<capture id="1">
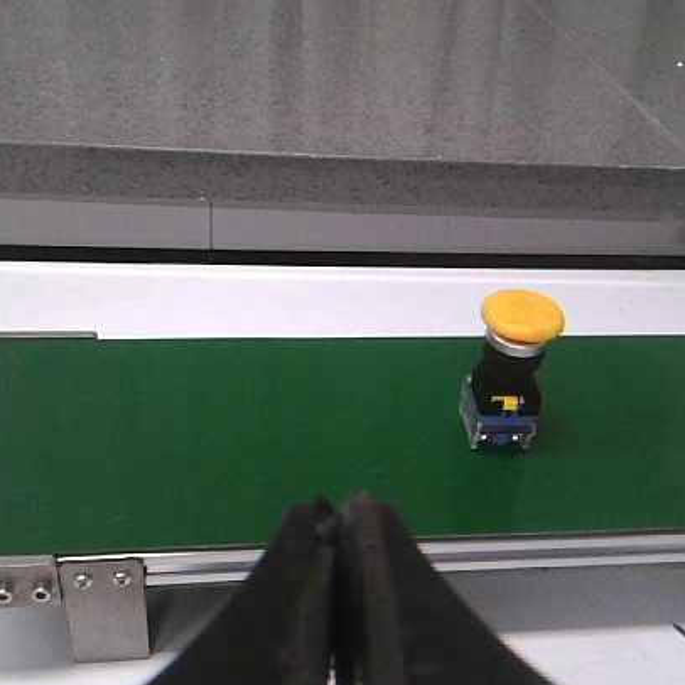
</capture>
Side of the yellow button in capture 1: right.
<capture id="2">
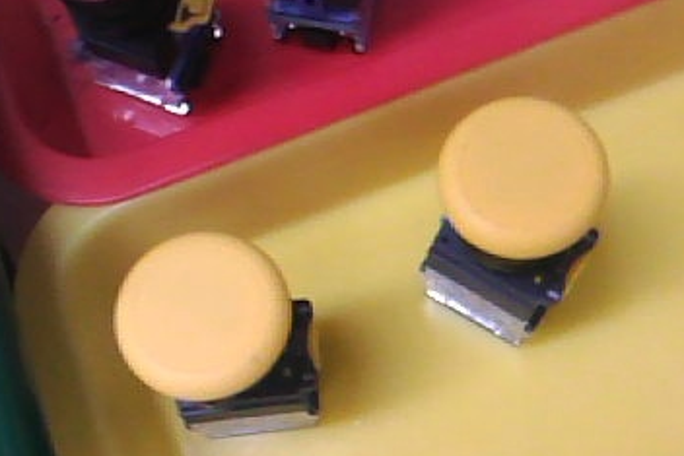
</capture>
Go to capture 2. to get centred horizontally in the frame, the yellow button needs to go left.
